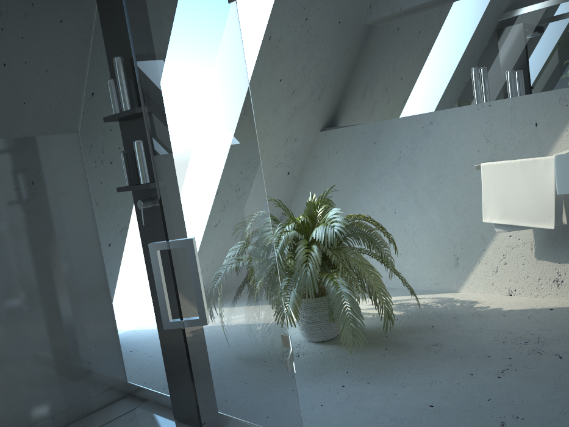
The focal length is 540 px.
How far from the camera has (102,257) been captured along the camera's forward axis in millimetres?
2735

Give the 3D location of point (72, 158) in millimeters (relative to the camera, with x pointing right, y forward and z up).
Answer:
(-1040, 2640, 270)

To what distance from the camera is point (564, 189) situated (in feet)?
9.01

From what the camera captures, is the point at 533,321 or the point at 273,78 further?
the point at 273,78

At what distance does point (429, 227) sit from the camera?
3.74 meters

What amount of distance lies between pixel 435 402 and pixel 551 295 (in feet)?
4.78

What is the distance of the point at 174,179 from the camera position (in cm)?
95

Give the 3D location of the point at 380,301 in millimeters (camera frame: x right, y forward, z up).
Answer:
(502, 2842, -459)

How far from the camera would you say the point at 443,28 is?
354 cm

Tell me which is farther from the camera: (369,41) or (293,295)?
(369,41)

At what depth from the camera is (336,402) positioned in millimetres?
2376

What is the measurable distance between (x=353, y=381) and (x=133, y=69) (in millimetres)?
1704

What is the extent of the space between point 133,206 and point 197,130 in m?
1.42

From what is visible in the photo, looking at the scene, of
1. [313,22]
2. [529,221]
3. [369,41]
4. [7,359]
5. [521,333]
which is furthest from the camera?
[369,41]

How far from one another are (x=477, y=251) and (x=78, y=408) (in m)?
2.54

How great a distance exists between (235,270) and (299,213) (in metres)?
3.23

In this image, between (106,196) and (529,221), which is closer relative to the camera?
(106,196)

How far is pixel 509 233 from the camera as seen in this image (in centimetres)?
338

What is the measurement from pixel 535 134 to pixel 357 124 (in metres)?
1.32

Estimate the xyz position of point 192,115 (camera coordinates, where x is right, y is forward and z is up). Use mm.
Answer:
(-190, 1115, 202)

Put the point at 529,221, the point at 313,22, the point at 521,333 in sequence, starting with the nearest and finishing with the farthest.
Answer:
the point at 521,333 → the point at 529,221 → the point at 313,22

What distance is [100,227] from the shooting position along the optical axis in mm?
2698

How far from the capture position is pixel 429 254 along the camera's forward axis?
3.77m
